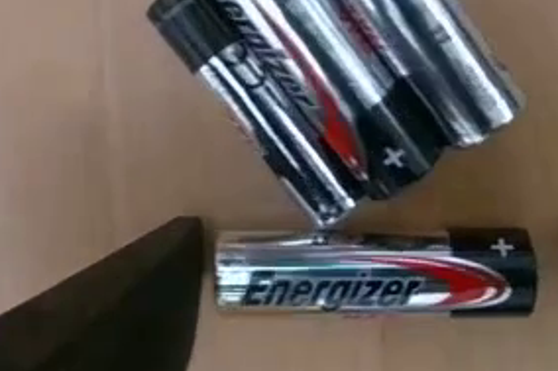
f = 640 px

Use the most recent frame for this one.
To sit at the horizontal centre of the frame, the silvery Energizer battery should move left.
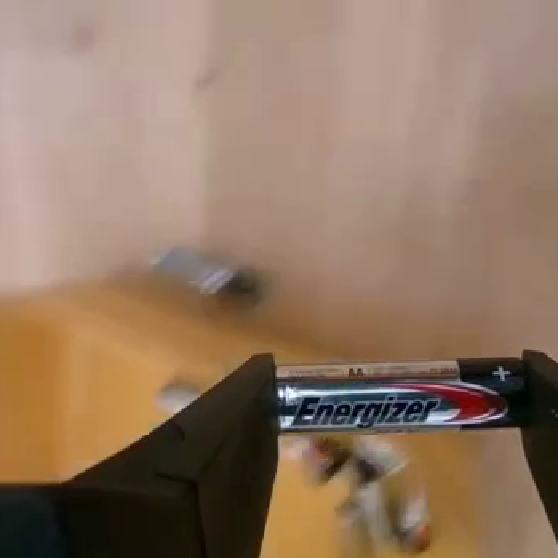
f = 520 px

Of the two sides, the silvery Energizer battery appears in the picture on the right.
